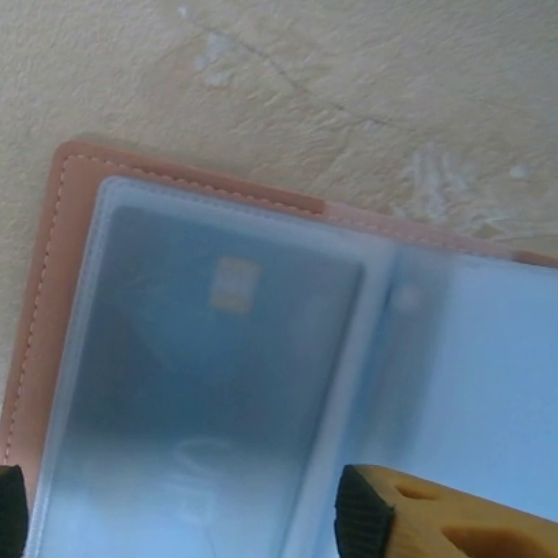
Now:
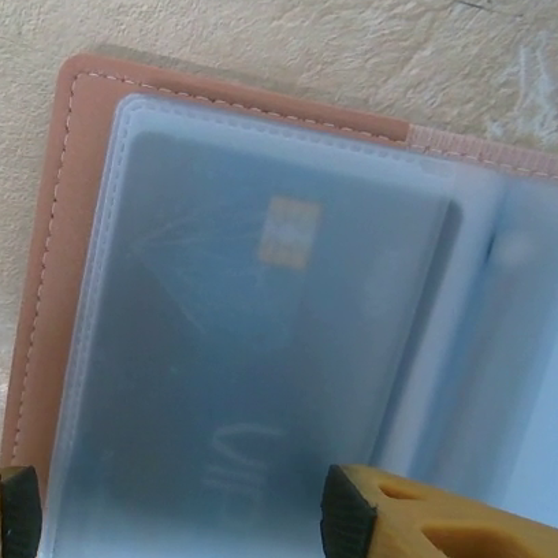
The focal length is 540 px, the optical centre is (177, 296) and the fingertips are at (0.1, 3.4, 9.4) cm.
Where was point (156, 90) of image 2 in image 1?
[131, 171]
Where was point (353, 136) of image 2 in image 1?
[285, 210]
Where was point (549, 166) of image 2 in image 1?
[429, 235]
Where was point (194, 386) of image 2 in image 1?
[160, 406]
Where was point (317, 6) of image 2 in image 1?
[264, 119]
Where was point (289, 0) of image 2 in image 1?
[242, 114]
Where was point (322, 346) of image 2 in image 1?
[262, 374]
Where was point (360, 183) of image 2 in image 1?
[290, 247]
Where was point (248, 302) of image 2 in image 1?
[202, 339]
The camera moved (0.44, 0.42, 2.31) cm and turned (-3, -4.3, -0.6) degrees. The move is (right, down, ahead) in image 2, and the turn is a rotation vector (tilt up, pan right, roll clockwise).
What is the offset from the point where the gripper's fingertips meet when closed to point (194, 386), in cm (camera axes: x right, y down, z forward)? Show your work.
Same point in image 1: (160, 406)
Lens distortion: small
Corrected for the turn = (160, 406) rotated by (3, 4.3, 0.6) degrees = (200, 377)
Disparity in y = 377 - 386 = -9 px, too small to triangulate
Depth ≈ 10.2 cm
Right of the camera = (x - centre x) × depth / focal length = (194 - 177) × 10.2 / 540 = 0.3 cm
Down from the camera = (y - centre y) × depth / focal length = (386 - 296) × 10.2 / 540 = 1.7 cm
From the fingertips = (right, down, depth) - fingertips = (0.3, 1.7, 10.2) - (0.1, 3.4, 9.4) = (0.2, -1.7, 0.8) cm
Between the fingers? maybe
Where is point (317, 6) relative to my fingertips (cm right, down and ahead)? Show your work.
Same point in image 1: (264, 119)
Lens distortion: small
Corrected for the turn = (264, 119) rotated by (3, 4.3, 0.6) degrees = (310, 85)
Disparity in y = 85 - 6 = 79 px
Pixels from centre = 85 - 296 = -211 px
Depth = (focal length × move down - pixels from centre × move ahead) / disparity = (540 × 0.42 - (-211) × 2.31) / 79 = (226.8 - (-487.41)) / 79 = 714.21 / 79 = 9.0 cm
Right of the camera = (x - centre x) × depth / focal length = (317 - 177) × 9.0 / 540 = 2.3 cm
Down from the camera = (y - centre y) × depth / focal length = (6 - 296) × 9.0 / 540 = -4.8 cm
From the fingertips = (right, down, depth) - fingertips = (2.3, -4.8, 9.0) - (0.1, 3.4, 9.4) = (2.2, -8.2, -0.4) cm
Between the fingers? no
